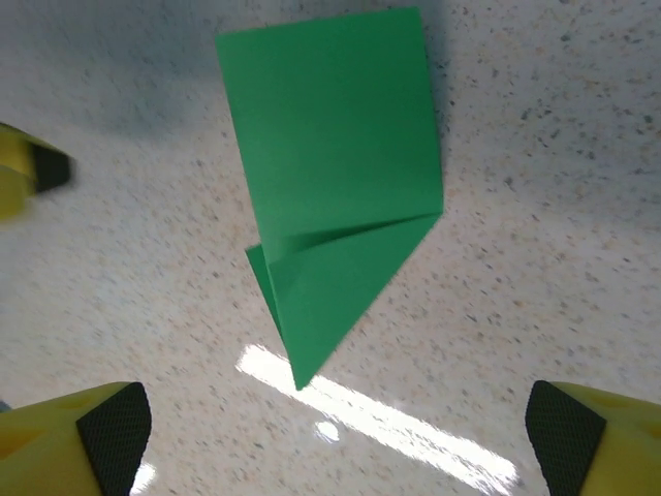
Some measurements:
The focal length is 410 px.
### need distance the speckled beige tabletop at (394, 417) to the spot at (614, 253)
(A) 13.3 cm (B) 7.3 cm (C) 24.4 cm
(A)

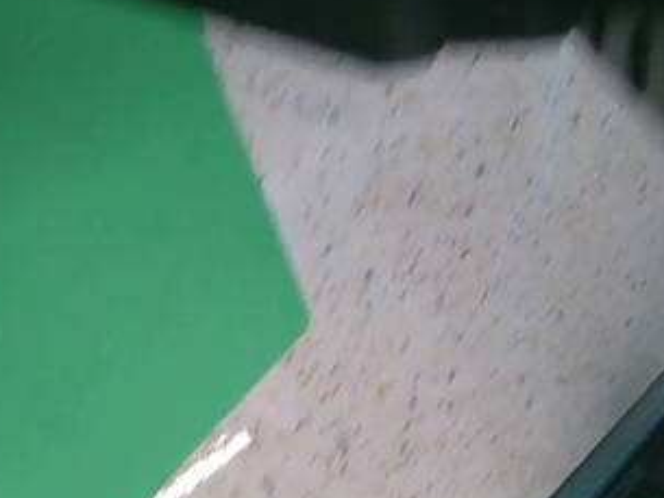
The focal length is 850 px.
### need distance the spot at (545, 314) to the spot at (173, 196)
(A) 16.7 cm (B) 11.7 cm (C) 5.7 cm (D) 8.2 cm
(A)

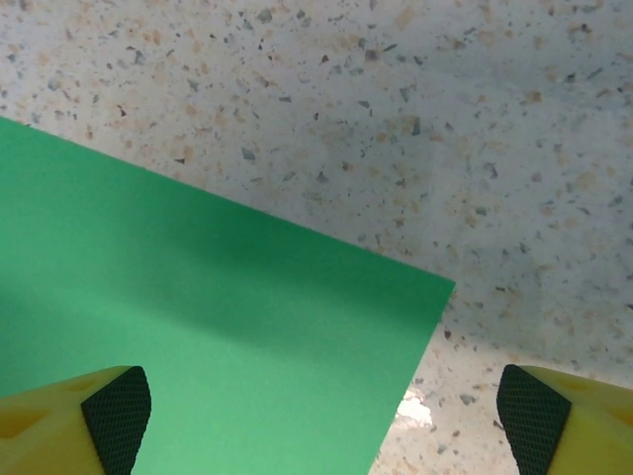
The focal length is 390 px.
### need distance the paper at (218, 346) to the spot at (240, 149)
(A) 6.0 cm (B) 3.5 cm
(A)

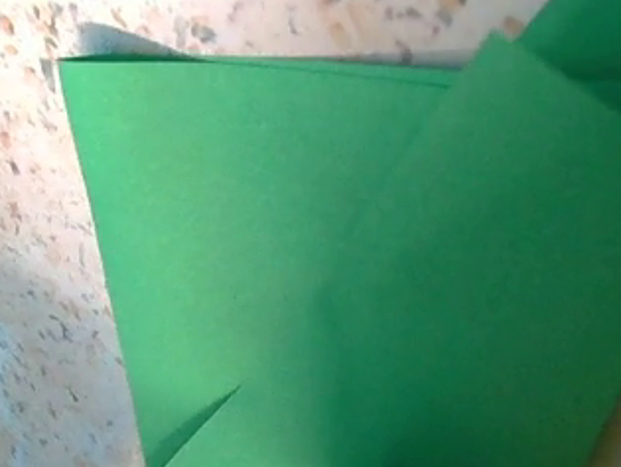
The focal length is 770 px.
### need distance the spot at (22, 182) to the paper at (401, 245)
(A) 4.6 cm (B) 7.0 cm
(B)

